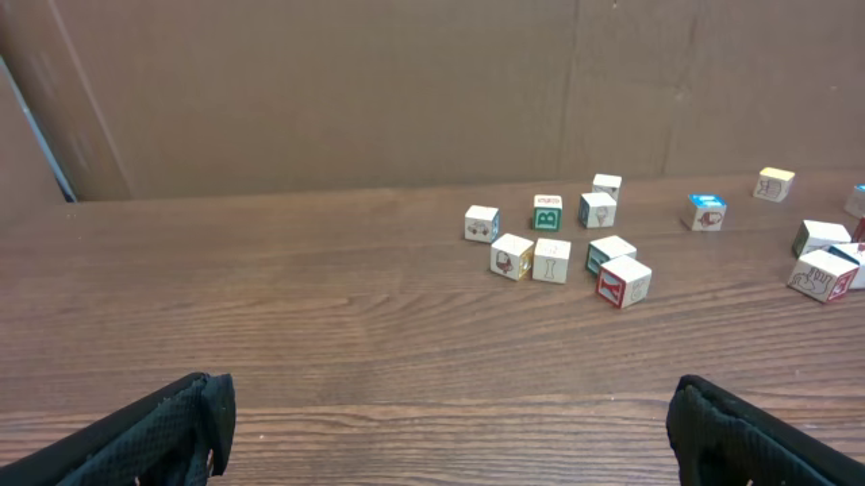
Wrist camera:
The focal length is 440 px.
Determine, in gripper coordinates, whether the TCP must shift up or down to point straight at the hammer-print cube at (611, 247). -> Down.
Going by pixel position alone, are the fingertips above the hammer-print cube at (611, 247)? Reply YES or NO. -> NO.
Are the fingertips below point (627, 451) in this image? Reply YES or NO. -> NO.
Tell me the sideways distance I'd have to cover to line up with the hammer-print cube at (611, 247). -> 161 millimeters right.
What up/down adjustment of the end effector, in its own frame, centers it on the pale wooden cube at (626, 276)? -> 110 millimeters down.
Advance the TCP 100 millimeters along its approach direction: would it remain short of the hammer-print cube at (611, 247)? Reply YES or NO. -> YES.
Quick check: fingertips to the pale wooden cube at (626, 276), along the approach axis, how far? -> Approximately 241 millimeters.
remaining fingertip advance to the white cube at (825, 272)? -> Approximately 238 millimeters.
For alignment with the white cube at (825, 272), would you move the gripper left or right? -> Right.
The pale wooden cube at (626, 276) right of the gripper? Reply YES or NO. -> YES.
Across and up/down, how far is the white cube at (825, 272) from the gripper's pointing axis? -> 319 millimeters right, 104 millimeters down.
